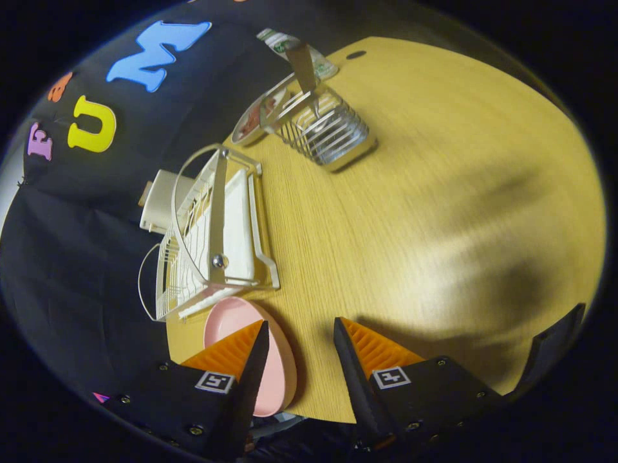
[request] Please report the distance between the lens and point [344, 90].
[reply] 286 millimeters
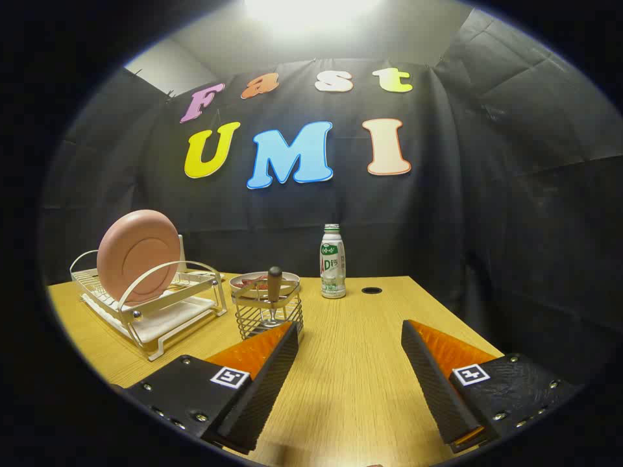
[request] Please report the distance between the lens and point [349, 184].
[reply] 748 millimeters
